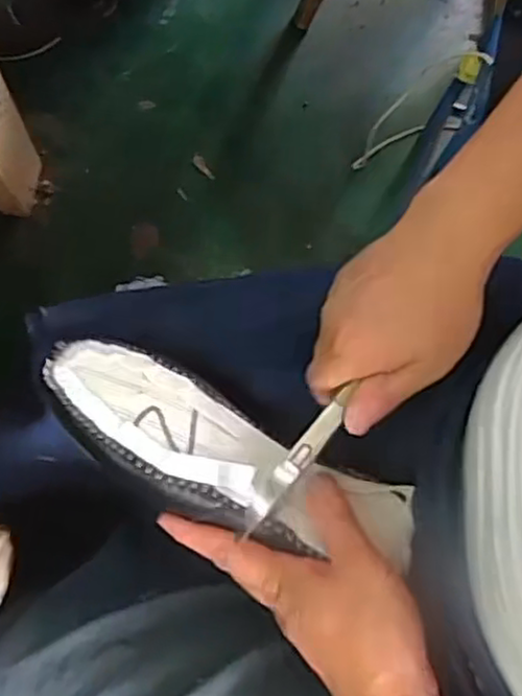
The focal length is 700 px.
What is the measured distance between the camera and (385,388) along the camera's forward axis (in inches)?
16.05

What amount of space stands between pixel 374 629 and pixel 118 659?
171 mm

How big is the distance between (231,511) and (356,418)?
9.3 centimetres

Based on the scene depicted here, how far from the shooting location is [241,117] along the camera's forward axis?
1.121m

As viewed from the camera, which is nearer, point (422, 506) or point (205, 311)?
point (422, 506)

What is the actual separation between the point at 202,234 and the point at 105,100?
0.303 m

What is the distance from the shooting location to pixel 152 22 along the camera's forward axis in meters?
1.154

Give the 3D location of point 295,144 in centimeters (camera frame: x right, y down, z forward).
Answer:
(5.6, -33.8, 112.0)

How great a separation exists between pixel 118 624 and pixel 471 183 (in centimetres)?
34.2

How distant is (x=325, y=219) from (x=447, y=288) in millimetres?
718

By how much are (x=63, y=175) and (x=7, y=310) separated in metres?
0.247

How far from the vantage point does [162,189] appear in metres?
1.093

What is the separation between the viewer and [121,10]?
1161 mm

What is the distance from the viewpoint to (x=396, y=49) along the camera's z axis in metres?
1.185

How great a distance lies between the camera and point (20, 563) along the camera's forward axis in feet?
1.862

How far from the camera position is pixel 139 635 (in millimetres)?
472

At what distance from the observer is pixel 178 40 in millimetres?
1142

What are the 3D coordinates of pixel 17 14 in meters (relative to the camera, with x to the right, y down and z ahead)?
(-0.431, -0.592, 1.111)

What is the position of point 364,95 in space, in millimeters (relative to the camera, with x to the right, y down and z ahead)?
(174, -430, 1152)
